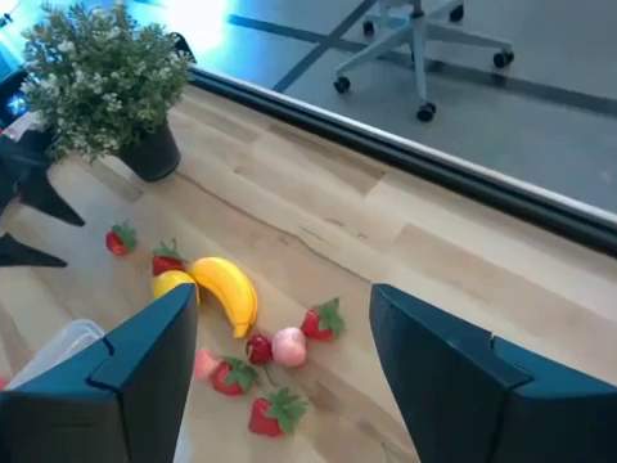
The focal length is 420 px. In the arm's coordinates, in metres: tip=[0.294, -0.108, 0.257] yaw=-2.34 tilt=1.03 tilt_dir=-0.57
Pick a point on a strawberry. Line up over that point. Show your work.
Strawberry: at (324, 323)
Going straight down, the gripper lands at: (380, 457)
Error right in the picture ≈ -0.028 m
Error up in the picture ≈ 0.098 m
Picture right, in the arm's axes = (cos(yaw), sin(yaw)) = (cos(-2.34), sin(-2.34)) = (-0.696, -0.718)
Picture up, in the arm's axes = (-sin(yaw), cos(yaw)) = (0.718, -0.696)
Move = error right * picture right + error up * picture up = -0.028 * (-0.696, -0.718) + 0.098 * (0.718, -0.696) = (0.090, -0.048) m
Goal = tip + move = (0.294, -0.108) + (0.090, -0.048) = (0.384, -0.156) m
Length of the move = sqrt(0.090^2 + (-0.048)^2) = 0.102 m
Lined up before the move (within 0.02 m)? 0.102 >= 0.02, so no
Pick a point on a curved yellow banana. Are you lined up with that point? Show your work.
Curved yellow banana: at (219, 275)
Going straight down, the gripper lands at: (380, 457)
Error right in the picture ≈ -0.125 m
Error up in the picture ≈ 0.160 m
Picture right, in the arm's axes = (cos(yaw), sin(yaw)) = (cos(-2.34), sin(-2.34)) = (-0.696, -0.718)
Picture up, in the arm's axes = (-sin(yaw), cos(yaw)) = (0.718, -0.696)
Move = error right * picture right + error up * picture up = -0.125 * (-0.696, -0.718) + 0.160 * (0.718, -0.696) = (0.202, -0.022) m
Goal = tip + move = (0.294, -0.108) + (0.202, -0.022) = (0.496, -0.130) m
Length of the move = sqrt(0.202^2 + (-0.022)^2) = 0.203 m
Lined up (within 0.02 m)? 0.203 >= 0.02, so no
